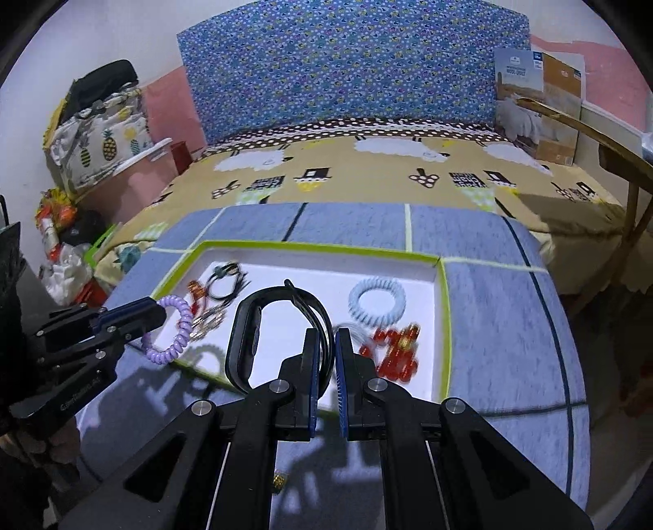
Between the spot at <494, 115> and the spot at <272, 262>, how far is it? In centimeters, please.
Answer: 143.5
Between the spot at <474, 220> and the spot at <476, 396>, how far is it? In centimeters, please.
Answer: 24.4
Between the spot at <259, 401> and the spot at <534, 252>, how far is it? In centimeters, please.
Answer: 34.7
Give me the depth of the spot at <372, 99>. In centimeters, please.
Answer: 102.7
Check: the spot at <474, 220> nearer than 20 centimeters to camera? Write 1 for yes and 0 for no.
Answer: 0
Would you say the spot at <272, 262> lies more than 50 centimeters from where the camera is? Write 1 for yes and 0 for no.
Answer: 0
